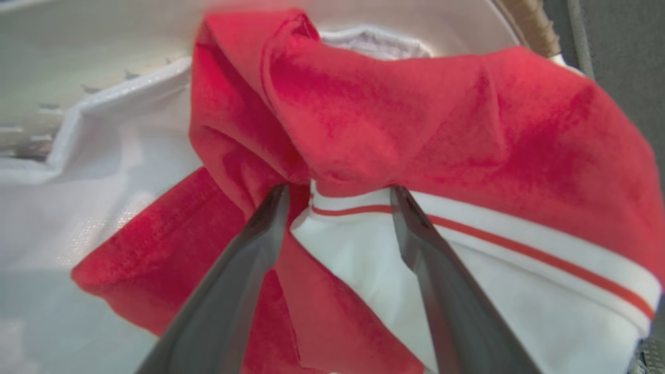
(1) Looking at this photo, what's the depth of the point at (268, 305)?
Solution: 12.7 cm
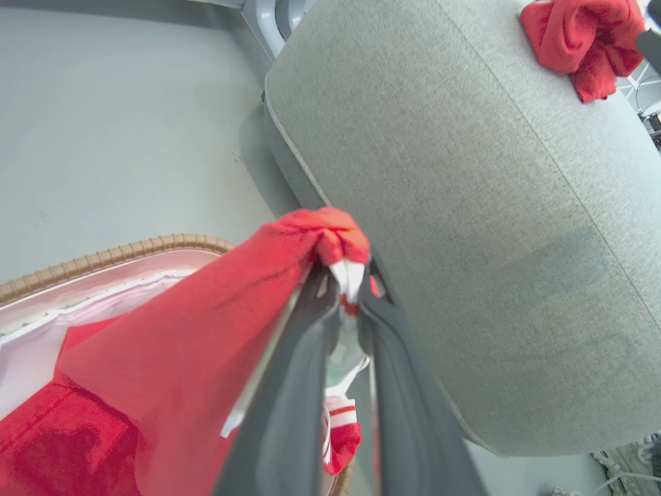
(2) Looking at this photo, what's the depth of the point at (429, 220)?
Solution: 31.5 cm
